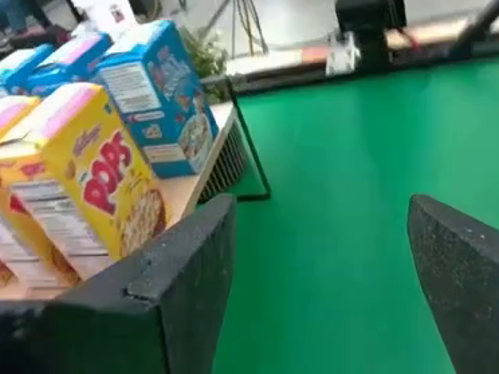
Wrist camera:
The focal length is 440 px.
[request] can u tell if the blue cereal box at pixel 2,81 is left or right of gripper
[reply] left
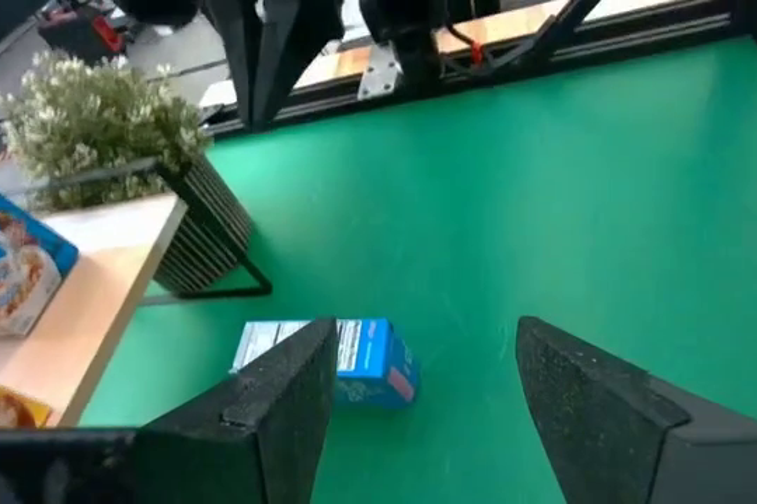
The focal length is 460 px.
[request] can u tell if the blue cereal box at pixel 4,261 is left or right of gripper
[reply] left
